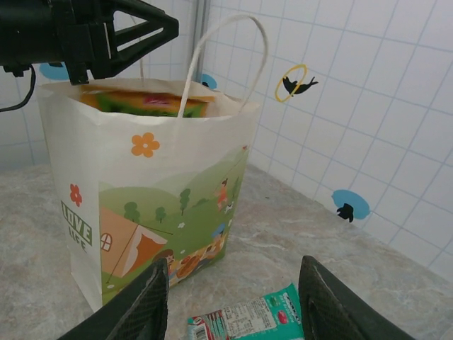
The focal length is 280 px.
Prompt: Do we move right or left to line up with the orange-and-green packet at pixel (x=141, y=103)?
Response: left

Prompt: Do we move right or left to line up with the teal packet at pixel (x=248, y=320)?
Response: right

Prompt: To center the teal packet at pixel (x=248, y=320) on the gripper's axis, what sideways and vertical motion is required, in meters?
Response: right: 0.019, down: 0.243

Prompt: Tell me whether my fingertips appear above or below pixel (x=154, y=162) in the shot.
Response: below

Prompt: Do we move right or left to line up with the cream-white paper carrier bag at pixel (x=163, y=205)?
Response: left

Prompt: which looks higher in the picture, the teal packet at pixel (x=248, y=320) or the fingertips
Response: the fingertips

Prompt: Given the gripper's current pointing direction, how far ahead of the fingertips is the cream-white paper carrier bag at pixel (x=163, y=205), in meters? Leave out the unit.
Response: 0.181

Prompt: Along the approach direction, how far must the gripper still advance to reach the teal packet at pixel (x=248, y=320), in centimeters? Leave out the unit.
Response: 15.5

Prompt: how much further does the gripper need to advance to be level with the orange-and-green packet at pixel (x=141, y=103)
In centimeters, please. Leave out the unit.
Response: 28.7

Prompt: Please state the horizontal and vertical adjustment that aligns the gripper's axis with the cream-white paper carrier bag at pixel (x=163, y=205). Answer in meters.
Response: left: 0.076, down: 0.092

